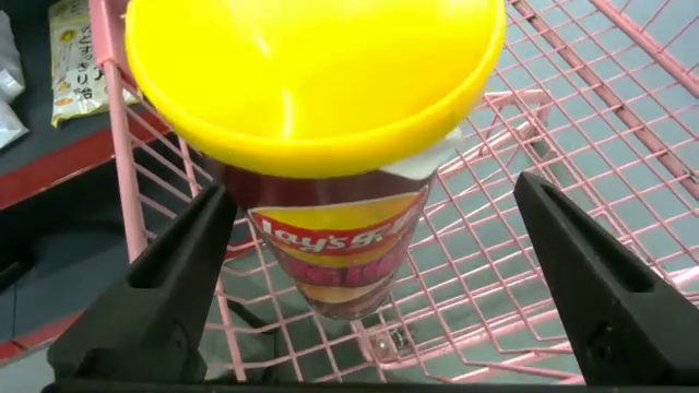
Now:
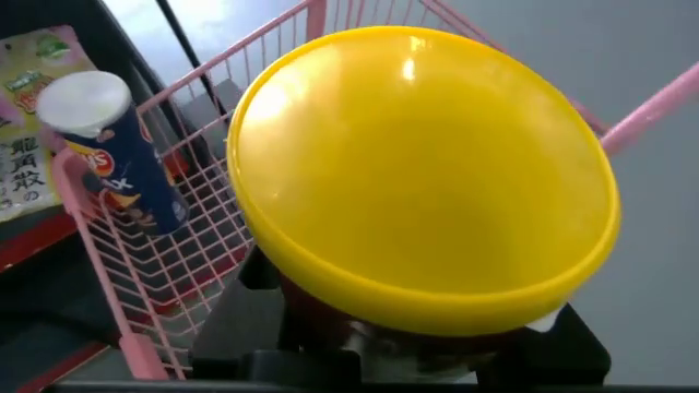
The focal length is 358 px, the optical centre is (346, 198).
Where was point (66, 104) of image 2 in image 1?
out of view
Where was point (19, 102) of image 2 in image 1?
out of view
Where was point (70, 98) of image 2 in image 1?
out of view
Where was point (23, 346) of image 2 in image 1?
[117, 259]
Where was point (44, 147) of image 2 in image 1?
hidden
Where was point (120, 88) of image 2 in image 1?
out of view
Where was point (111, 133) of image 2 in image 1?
out of view
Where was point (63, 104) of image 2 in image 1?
out of view
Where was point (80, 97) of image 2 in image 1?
out of view
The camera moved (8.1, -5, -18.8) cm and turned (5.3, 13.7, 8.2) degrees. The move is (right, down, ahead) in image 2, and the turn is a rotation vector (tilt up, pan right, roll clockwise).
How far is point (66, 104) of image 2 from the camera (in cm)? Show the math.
In image 1: out of view, so can't triangulate
Depth ≈ 30.2 cm
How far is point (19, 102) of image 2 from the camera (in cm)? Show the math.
In image 1: out of view, so can't triangulate
Depth ≈ 53.1 cm
